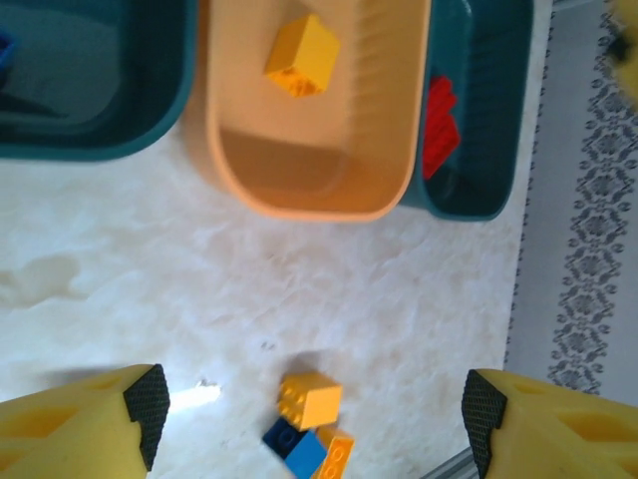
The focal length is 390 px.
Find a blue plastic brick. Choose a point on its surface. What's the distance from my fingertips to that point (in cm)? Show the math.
Where the fingertips would meet: at (315, 386), depth ≈ 9.4 cm
Blue plastic brick: at (302, 453), depth ≈ 30.6 cm
Ahead = object depth - fingertip depth = 30.6 - 9.4 = 21.2 cm
Right of the fingertips ≈ -0.9 cm
Down from the fingertips ≈ 13.1 cm
Distance = √(ahead² + right² + down²) = √(21.2² + (-0.9)² + 13.1²) = 24.9 cm
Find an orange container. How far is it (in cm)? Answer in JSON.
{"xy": [326, 157], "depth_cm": 31.8}
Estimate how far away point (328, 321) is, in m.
0.349
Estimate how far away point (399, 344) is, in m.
0.421
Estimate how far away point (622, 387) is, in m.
0.548
